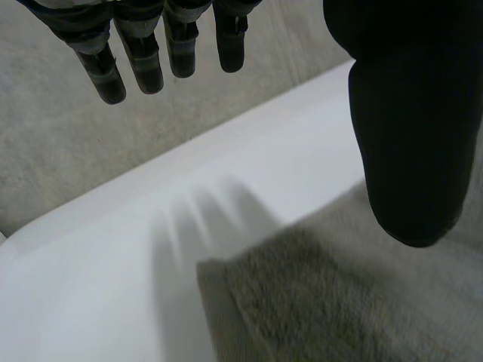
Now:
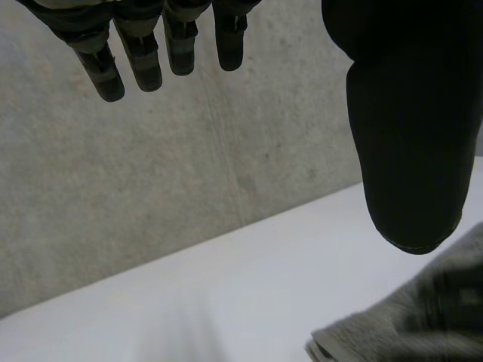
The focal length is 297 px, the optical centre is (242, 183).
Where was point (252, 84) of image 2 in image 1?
out of view
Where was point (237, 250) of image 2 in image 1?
[296, 103]
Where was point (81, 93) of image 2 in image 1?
out of view
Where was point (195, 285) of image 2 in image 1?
[256, 141]
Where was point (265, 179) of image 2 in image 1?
[314, 18]
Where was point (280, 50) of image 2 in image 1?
out of view
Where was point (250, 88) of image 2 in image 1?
out of view
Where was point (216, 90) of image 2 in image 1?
out of view
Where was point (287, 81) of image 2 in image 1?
out of view
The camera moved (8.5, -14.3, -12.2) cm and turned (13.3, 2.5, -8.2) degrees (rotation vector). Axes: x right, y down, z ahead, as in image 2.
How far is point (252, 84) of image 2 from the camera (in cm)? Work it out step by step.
Match in image 1: out of view, so can't triangulate
Depth ≈ 68.3 cm
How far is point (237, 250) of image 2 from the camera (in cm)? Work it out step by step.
Match in image 1: (296, 103)
Lens distortion: small
With the camera's turn undone = (296, 103) rotated by (-13.3, -2.5, 8.2) degrees = (287, 181)
Disparity in y = 181 - 250 = -69 px
Pixels from centre = 181 - 183 = -2 px
Depth = (focal length · move down - pixels from centre · move ahead) / disparity = (297 · (-14.3) - (-2) · (-12.2)) / (-69) = (-4247.1 - 24.4) / (-69) = -4271.5 / (-69) = 61.9 cm
